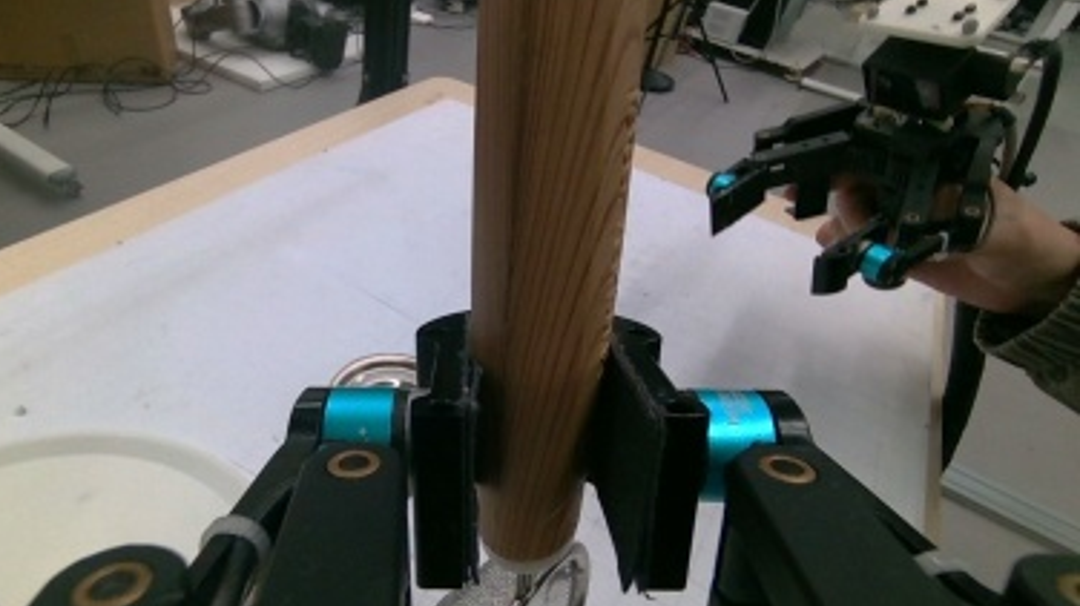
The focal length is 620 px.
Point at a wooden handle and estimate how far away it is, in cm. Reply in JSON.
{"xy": [558, 81], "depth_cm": 7.3}
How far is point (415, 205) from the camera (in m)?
0.506
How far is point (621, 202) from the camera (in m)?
0.081
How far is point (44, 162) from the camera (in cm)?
150.0
